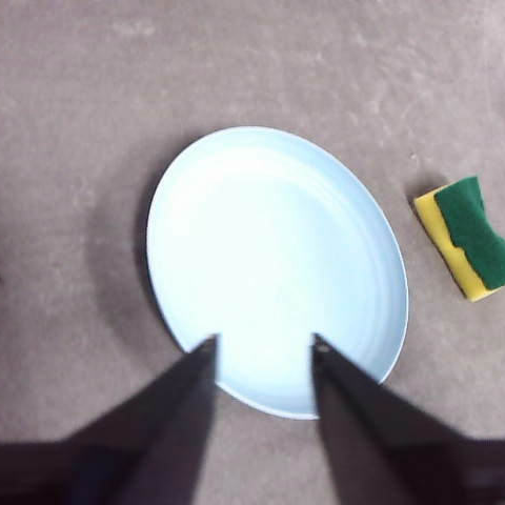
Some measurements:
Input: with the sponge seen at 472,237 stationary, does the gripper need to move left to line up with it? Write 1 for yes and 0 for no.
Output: 0
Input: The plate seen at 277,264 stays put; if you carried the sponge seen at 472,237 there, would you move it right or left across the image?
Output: Left
